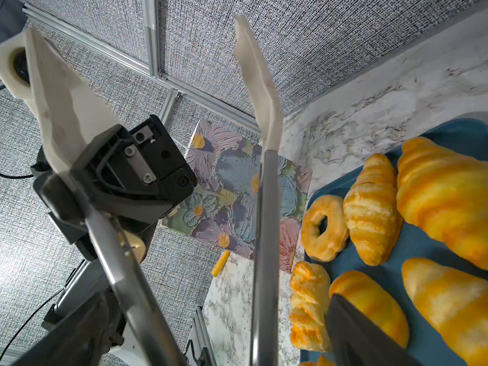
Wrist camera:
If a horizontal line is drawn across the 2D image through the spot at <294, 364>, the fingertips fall above it.
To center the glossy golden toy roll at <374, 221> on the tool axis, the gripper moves 19 cm right and 8 cm down.
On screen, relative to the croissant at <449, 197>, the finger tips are lower.
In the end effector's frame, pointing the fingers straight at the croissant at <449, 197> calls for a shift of 21 cm right and 2 cm down.
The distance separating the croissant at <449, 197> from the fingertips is 24 cm.
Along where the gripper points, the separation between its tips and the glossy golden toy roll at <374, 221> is 16 cm.
